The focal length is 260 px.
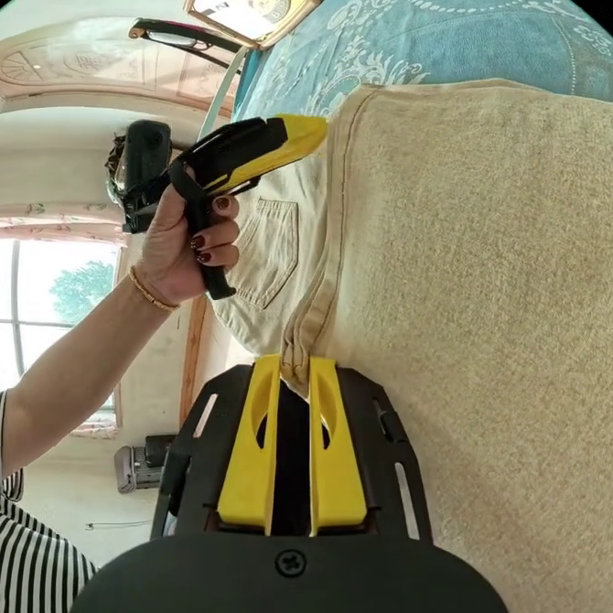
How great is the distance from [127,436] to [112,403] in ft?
1.776

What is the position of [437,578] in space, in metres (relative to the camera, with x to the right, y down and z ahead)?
(0.030, 0.054, 0.029)

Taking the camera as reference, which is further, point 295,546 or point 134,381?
point 134,381

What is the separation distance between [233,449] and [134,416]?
353.7cm

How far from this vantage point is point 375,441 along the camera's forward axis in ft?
0.239

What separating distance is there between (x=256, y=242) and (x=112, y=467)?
3978 mm

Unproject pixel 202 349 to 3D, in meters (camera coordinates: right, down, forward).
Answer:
(-1.222, 0.474, 2.840)

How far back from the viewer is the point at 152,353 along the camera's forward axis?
2.579 meters

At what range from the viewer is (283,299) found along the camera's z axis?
254 millimetres

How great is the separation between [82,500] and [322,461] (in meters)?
3.880

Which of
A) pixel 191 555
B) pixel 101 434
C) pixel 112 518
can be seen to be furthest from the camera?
pixel 101 434

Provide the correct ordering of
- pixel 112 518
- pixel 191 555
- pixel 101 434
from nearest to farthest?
pixel 191 555 → pixel 112 518 → pixel 101 434

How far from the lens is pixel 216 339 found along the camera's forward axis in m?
2.586

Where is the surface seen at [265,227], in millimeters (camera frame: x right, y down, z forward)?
(-50, -101, 323)

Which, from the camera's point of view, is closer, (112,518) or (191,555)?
(191,555)

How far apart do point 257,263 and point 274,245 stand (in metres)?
0.037

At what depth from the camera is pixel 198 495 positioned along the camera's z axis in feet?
0.167

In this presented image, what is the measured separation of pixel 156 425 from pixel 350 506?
12.057 ft

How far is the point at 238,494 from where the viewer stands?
53mm

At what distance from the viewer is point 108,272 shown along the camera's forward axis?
7.299 ft

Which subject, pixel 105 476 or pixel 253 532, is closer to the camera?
pixel 253 532

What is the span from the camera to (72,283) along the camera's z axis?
205.1 cm

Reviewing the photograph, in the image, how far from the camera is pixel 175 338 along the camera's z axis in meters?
2.704
